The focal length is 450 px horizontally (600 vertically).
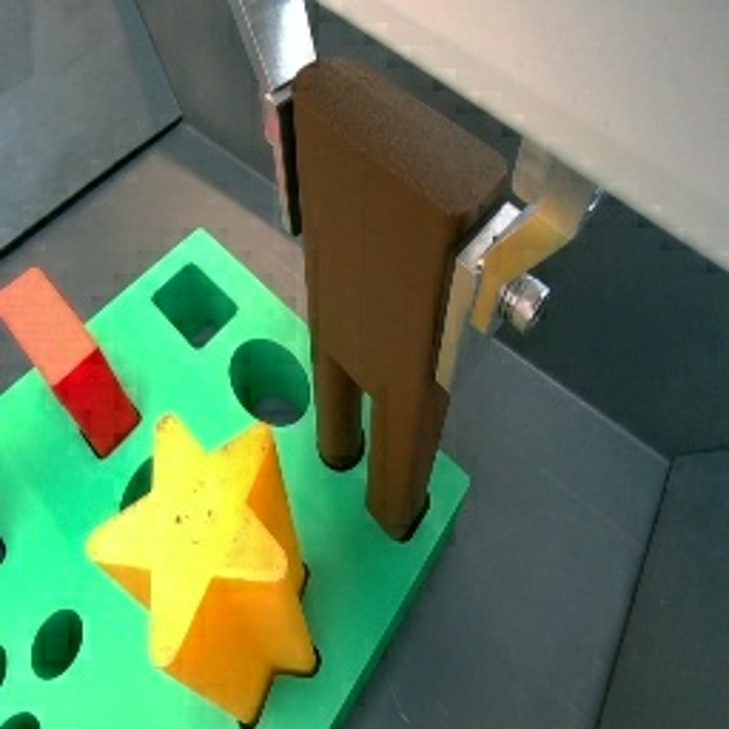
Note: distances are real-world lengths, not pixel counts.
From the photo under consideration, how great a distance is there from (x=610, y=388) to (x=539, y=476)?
6.8 cm

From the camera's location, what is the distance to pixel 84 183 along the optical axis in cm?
40.9

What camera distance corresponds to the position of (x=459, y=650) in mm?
245

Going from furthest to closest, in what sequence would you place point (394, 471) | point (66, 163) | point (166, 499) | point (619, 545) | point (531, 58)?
point (66, 163) > point (619, 545) > point (394, 471) > point (166, 499) > point (531, 58)

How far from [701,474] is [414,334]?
24.7cm

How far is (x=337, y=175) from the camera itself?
0.123 m

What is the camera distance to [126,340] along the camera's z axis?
276 millimetres

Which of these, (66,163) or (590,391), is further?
(66,163)

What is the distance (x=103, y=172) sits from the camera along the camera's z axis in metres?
0.419

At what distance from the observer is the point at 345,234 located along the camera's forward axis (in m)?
0.133

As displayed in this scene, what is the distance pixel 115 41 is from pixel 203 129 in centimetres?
10.0

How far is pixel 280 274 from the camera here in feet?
1.212

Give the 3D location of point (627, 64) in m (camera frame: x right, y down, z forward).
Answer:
(0.038, -0.031, 0.061)

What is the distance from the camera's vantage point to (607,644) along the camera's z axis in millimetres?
246

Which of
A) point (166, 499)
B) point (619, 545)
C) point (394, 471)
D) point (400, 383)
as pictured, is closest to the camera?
point (166, 499)

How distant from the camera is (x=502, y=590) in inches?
10.19

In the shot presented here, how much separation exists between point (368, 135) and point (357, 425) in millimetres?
126

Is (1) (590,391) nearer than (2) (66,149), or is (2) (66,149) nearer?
(1) (590,391)

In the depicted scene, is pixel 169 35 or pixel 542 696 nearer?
pixel 542 696

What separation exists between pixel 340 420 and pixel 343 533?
0.046 metres

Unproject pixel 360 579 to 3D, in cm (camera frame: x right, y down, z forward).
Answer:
(0.2, 7.8, 21.4)

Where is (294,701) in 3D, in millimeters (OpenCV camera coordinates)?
(-26, 109, 190)

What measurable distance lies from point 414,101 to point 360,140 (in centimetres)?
2.1
